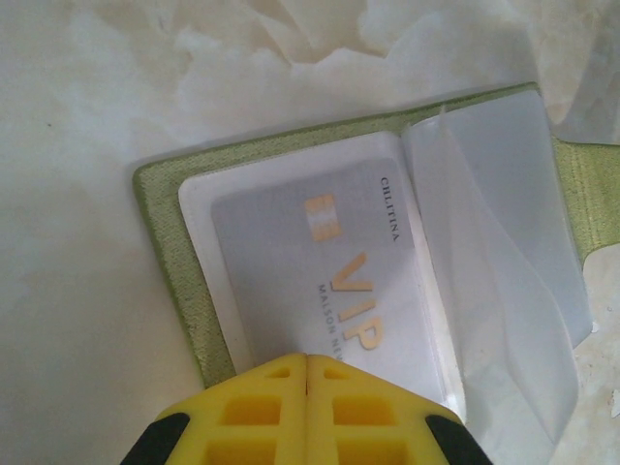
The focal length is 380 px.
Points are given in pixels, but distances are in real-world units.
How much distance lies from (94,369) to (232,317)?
0.031m

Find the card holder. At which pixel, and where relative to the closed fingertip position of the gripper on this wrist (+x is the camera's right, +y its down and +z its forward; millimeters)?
(170,242), offset (-31, -33, -7)

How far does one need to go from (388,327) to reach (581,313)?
9.6 centimetres

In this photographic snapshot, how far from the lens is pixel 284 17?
10.3cm

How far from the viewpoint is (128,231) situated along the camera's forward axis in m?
0.083

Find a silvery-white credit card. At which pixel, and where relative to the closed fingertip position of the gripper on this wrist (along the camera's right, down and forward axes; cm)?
(319, 262), offset (0.3, -2.7, 0.8)

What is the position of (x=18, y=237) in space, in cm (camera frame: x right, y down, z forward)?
(-5.6, 0.0, 7.4)

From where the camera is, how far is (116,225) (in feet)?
0.269

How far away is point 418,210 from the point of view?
117 millimetres

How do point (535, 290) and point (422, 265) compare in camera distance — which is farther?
point (535, 290)

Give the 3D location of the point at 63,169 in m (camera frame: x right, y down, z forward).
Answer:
(-0.049, -0.014, 0.078)

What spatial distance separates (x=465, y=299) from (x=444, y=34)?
0.301 feet

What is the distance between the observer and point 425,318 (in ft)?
0.385

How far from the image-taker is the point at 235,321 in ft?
0.302

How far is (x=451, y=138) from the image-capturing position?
0.402 feet

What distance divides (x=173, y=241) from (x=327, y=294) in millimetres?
42

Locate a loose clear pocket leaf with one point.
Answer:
(504, 252)

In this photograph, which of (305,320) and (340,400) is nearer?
(340,400)

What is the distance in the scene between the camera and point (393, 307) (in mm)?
112

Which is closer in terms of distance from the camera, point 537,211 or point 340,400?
point 340,400
